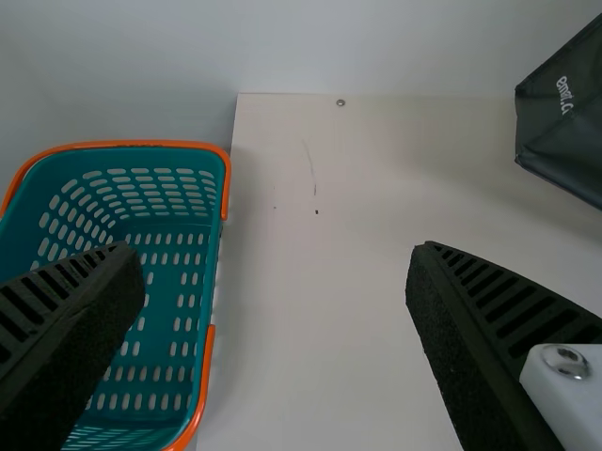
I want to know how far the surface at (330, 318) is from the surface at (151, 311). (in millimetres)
About 296 mm apart.
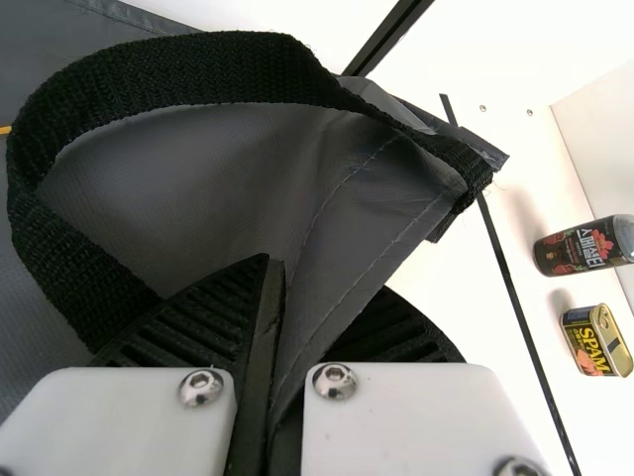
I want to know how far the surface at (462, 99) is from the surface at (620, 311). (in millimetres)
About 456 mm apart.
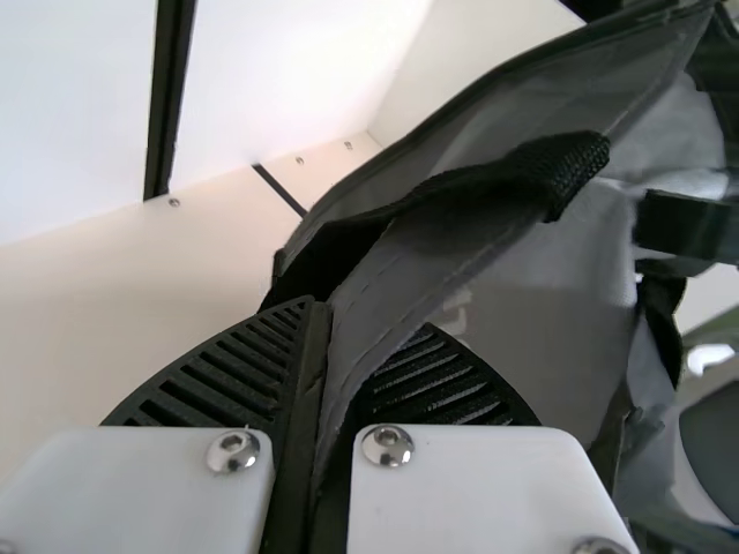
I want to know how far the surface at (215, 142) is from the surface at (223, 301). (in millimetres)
About 237 mm apart.
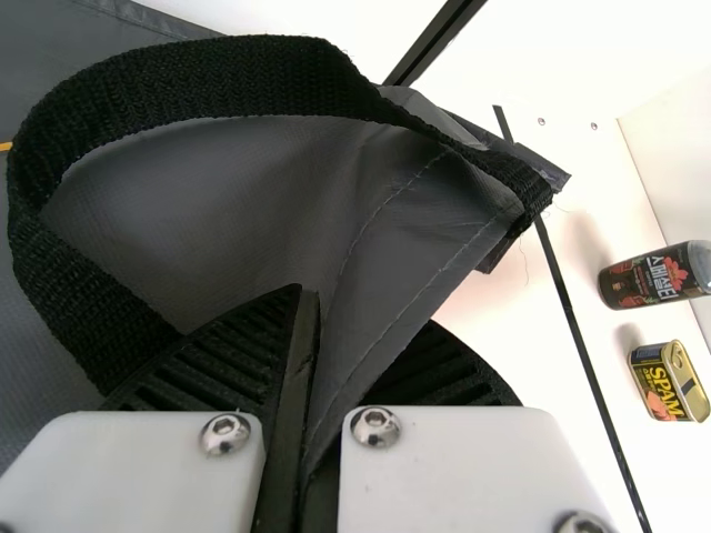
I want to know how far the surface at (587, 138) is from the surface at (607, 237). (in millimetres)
About 170 mm apart.
